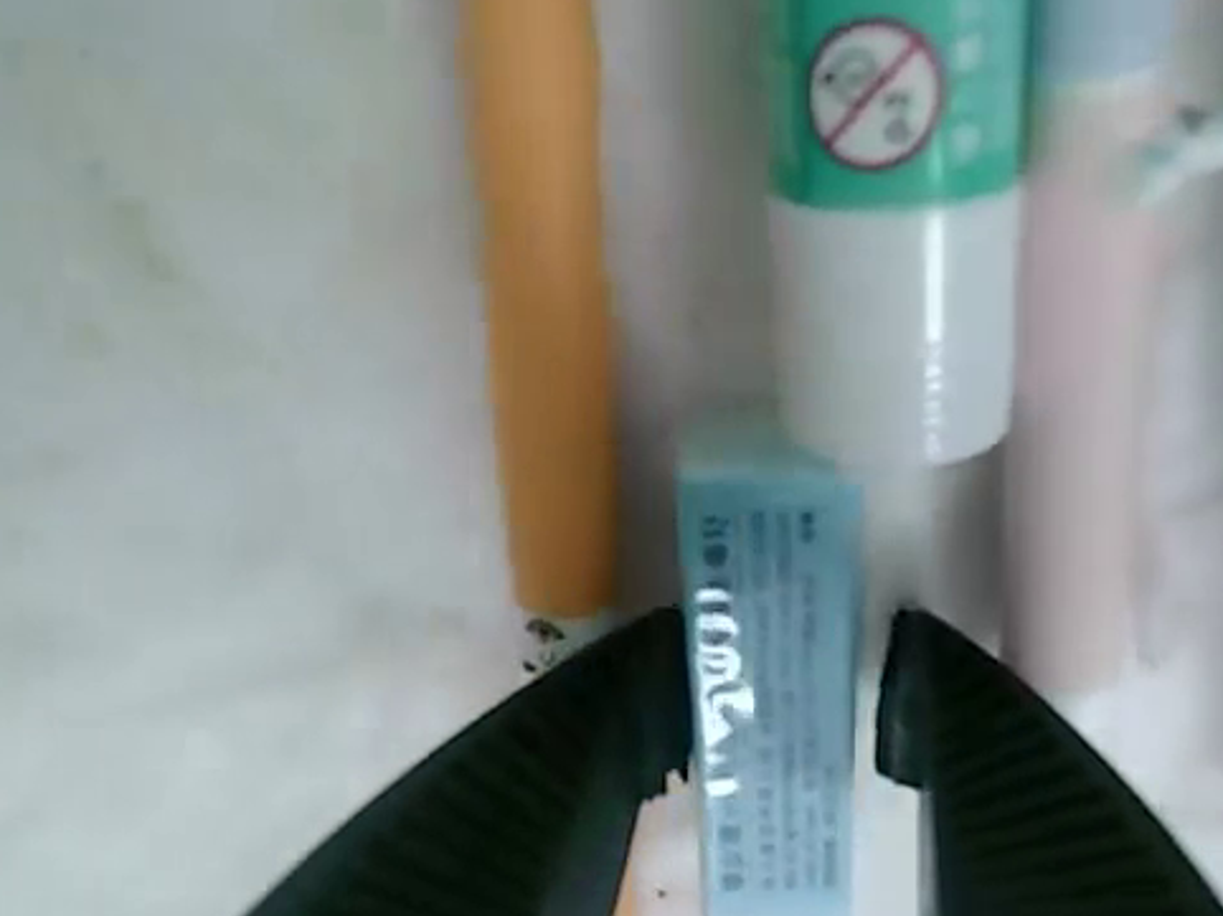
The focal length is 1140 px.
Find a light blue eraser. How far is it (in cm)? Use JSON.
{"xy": [770, 851], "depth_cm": 15.0}
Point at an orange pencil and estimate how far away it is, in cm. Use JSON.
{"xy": [539, 257], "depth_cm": 12.5}
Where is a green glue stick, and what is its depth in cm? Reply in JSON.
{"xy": [896, 130], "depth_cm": 10.7}
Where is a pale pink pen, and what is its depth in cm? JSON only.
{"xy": [1082, 437], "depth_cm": 13.3}
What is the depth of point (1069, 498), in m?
0.136
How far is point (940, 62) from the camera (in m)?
0.105
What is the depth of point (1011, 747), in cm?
11.4
